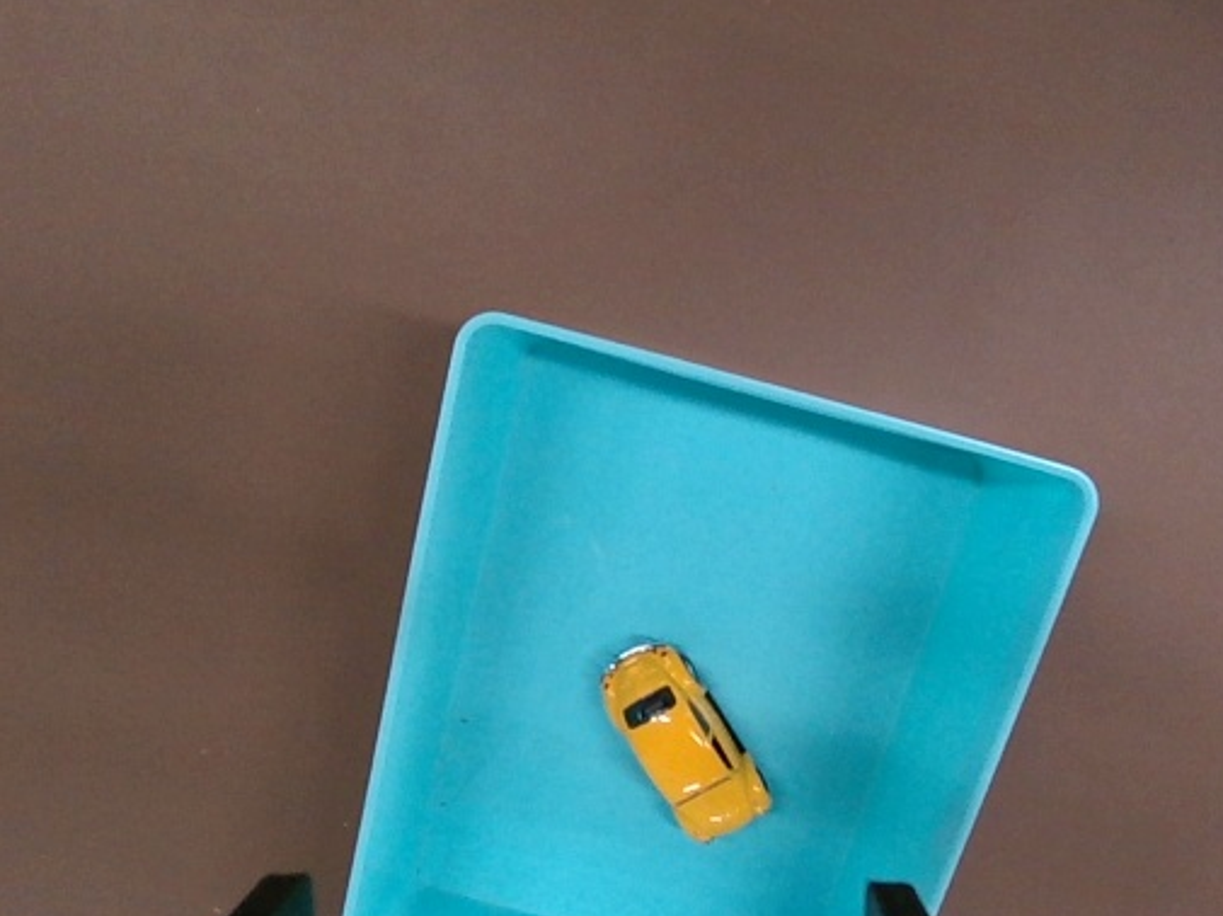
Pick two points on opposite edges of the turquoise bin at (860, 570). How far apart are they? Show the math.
Real span ≈ 24.0 cm
Opposite edges: (392, 666), (977, 813)
Span in pixels = sqrt((977 - 392)^2 + (813 - 666)^2) = 603 px
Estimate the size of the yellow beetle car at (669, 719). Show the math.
Real span ≈ 10.3 cm
Opposite edges: (626, 653), (740, 828)
Span in pixels = sqrt((740 - 626)^2 + (828 - 653)^2) = 209 px
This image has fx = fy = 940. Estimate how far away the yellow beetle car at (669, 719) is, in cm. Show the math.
Distance = focal length * real span / span in pixels = 940 * 10.3 / 209 = 46.3 cm
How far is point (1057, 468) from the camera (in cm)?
33.9
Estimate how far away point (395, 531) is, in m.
0.45
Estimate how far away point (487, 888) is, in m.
0.50
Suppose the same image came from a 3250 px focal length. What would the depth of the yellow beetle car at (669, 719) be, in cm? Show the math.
Distance = focal length * real span / span in pixels = 3250 * 10.3 / 209 = 160.2 cm
